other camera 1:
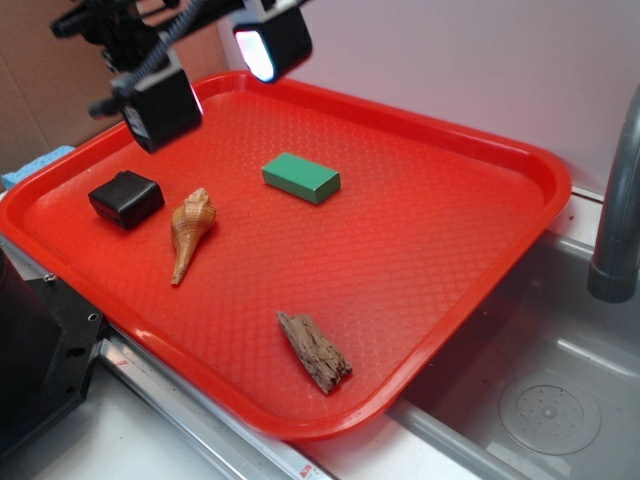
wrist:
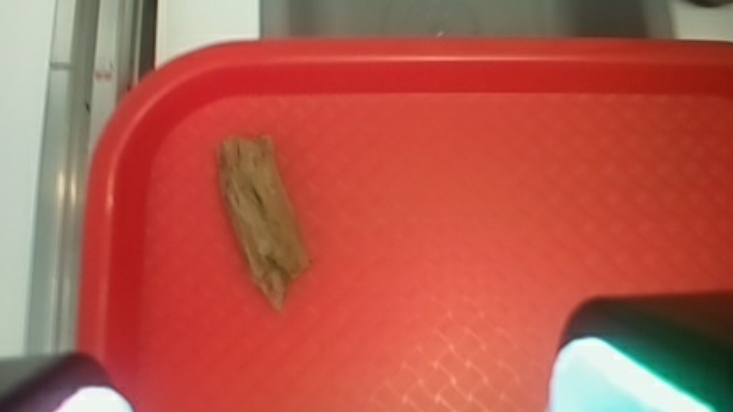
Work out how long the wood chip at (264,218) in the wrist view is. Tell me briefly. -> Maybe 0.061 m.
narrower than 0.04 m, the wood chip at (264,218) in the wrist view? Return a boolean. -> True
